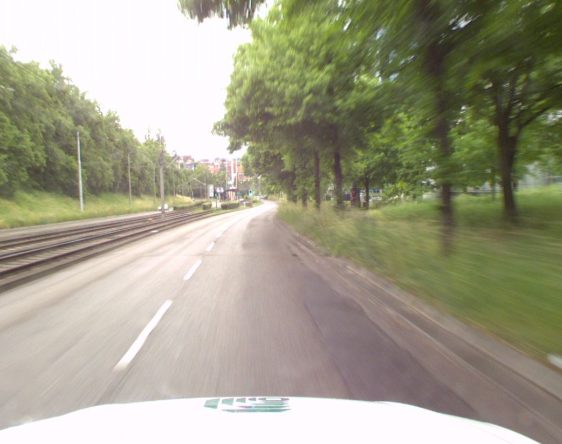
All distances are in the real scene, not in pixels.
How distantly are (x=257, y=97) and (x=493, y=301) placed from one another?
14.3 m

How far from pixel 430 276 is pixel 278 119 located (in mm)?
10492

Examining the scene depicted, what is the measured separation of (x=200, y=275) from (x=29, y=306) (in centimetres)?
371

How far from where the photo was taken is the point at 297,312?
7.45 m

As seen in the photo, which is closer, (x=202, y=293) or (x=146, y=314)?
(x=146, y=314)

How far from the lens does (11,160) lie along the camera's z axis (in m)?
47.3

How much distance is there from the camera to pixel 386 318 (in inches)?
281

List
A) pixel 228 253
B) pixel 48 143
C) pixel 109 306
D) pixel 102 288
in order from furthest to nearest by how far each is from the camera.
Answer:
pixel 48 143
pixel 228 253
pixel 102 288
pixel 109 306

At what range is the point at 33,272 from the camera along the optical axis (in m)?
12.4

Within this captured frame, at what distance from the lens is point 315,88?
16.4m

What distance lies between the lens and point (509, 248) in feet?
23.5

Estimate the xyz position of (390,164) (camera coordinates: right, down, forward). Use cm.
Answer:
(1178, -630, 5845)

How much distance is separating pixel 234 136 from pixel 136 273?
9233 mm

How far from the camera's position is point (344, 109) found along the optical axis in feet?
53.7

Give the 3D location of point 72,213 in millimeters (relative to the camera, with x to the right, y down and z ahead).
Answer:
(-23330, -938, 56455)

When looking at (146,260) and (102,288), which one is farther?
(146,260)

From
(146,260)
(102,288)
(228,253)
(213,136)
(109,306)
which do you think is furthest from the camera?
(213,136)

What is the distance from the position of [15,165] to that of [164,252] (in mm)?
38157

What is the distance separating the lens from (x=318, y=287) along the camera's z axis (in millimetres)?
9639

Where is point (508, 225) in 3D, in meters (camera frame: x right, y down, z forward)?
(8.06, 0.09, 19.56)

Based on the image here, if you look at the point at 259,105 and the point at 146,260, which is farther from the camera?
the point at 259,105

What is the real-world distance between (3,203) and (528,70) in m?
43.2

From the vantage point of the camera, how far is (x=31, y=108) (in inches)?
2161
